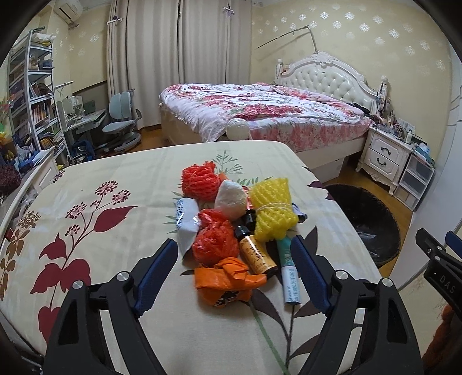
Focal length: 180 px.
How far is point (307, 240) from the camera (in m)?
0.22
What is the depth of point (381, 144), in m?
1.25
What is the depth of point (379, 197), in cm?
127.8
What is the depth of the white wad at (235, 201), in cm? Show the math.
Actual span ~ 4.0 cm
Edges: (216, 196), (247, 205)
Span in the image = sqrt((247 - 216)**2 + (205 - 196)**2) = 32 px
Distance from the camera = focal length * actual span / span in the image = 180 * 4.0 / 32 = 22.5 cm
